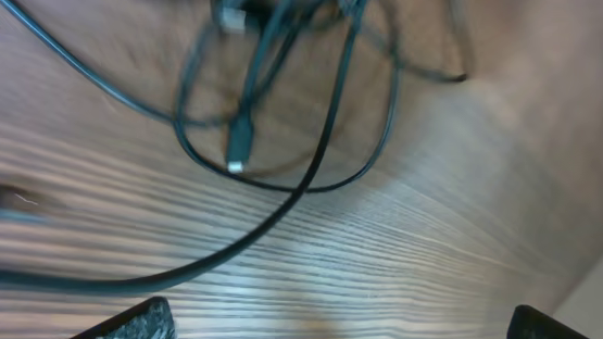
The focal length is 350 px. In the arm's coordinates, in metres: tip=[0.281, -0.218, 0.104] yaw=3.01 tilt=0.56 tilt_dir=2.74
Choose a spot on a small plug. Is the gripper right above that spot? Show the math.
Small plug: pixel (239, 146)
Going straight down, the gripper lands at: (224, 147)
Error right in the image ≈ 0.008 m
Error up in the image ≈ -0.001 m
Image right, in the arm's axes = (cos(yaw), sin(yaw)) = (cos(3.01), sin(3.01)) = (-0.991, 0.131)
Image up, in the arm's axes = (-sin(yaw), cos(yaw)) = (-0.131, -0.991)
Move = error right × image right + error up × image up = 0.008 × (-0.991, 0.131) + (-0.001) × (-0.131, -0.991) = (-0.008, 0.002) m
Target = tip + move = (0.281, -0.218) + (-0.008, 0.002) = (0.273, -0.216) m
Length of the move = √((-0.008)² + 0.002²) = 0.008 m
Lined up (within 0.02 m)? 0.008 < 0.02, so yes
